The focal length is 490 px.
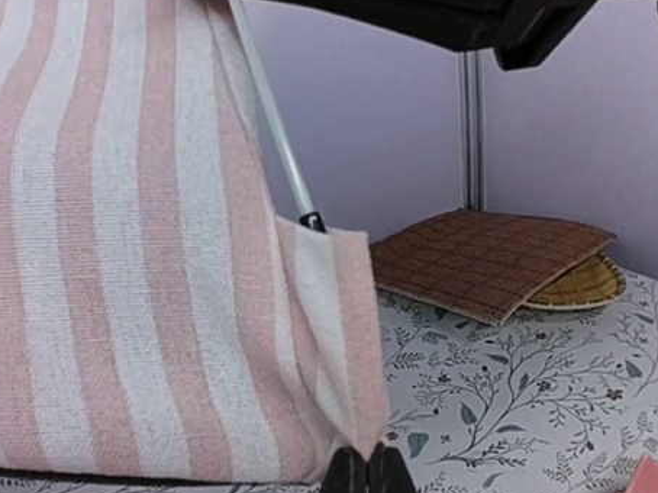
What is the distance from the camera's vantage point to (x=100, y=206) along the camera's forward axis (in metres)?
0.106

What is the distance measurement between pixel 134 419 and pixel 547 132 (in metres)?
0.803

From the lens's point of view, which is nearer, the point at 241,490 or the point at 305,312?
the point at 305,312

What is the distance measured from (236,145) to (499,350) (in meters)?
0.490

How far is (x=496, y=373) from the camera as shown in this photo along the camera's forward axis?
1.624 feet

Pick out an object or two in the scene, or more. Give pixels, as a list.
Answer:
- clear pole [270,108]

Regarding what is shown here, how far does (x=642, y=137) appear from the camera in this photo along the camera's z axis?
0.603 metres

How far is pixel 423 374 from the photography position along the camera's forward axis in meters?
0.513

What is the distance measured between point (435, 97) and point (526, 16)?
768 millimetres

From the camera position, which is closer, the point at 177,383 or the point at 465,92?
the point at 177,383

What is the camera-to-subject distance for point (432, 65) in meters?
0.801

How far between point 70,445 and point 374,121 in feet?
2.379

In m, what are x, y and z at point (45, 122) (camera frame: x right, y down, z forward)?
(-0.072, -0.030, 0.108)

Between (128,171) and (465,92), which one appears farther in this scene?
(465,92)

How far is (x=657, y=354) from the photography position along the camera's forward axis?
46.4 cm

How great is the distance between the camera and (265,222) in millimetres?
108

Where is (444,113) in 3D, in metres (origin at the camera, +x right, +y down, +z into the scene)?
(0.205, -0.237, 0.845)

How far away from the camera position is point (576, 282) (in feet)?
2.000
